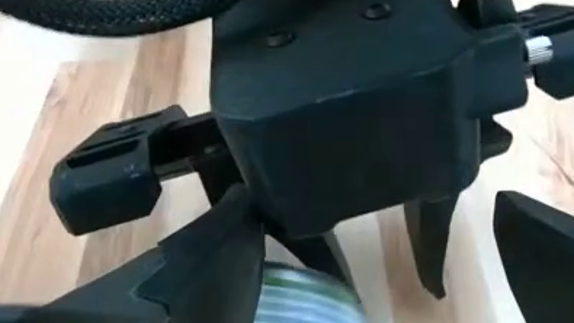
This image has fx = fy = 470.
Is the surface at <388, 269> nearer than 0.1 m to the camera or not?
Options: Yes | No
No
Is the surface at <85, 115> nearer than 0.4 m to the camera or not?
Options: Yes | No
Yes
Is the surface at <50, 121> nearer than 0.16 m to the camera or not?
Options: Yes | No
No
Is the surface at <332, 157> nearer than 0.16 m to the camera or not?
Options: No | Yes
Yes
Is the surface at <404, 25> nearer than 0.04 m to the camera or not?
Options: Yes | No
No
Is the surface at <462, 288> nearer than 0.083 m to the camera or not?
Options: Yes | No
No
